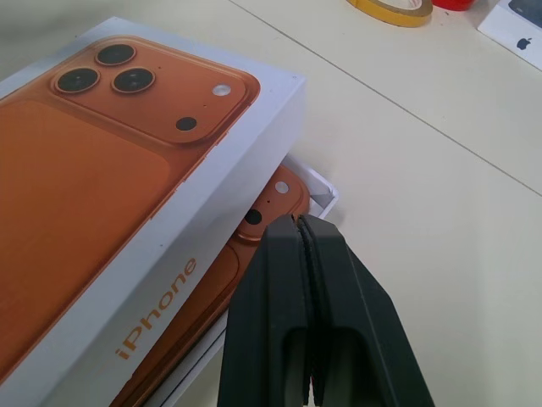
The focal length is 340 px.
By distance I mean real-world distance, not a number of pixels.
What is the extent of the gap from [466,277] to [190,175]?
156 mm

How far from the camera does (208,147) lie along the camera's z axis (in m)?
0.10

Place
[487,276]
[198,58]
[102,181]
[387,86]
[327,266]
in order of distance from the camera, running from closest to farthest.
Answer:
[327,266], [102,181], [198,58], [487,276], [387,86]

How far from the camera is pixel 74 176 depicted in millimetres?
95

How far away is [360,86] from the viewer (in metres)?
0.25

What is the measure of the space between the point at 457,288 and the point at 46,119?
19.4 centimetres

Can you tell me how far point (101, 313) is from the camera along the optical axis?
75 mm

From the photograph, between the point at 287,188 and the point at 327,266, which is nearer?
the point at 327,266

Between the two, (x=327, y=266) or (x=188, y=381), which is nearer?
(x=327, y=266)

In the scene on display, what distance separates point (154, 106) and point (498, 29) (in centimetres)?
39.0

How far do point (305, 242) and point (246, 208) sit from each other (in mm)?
41

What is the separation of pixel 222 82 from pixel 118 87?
37mm

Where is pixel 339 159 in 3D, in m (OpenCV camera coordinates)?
(0.043, -0.026, 0.197)

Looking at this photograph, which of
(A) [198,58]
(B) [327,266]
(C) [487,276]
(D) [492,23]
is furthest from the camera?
(D) [492,23]

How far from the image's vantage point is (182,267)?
3.70 inches

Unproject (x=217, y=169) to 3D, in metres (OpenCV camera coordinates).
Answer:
(-0.015, -0.010, 0.100)

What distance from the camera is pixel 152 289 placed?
0.279 ft

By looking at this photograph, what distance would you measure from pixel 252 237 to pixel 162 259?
0.171 ft

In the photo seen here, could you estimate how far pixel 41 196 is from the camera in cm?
9.1

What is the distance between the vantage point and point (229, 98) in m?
0.12

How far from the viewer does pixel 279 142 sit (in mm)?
127

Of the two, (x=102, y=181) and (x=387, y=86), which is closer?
(x=102, y=181)

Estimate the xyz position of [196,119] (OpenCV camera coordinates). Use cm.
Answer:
(-2.3, -2.8, 11.0)
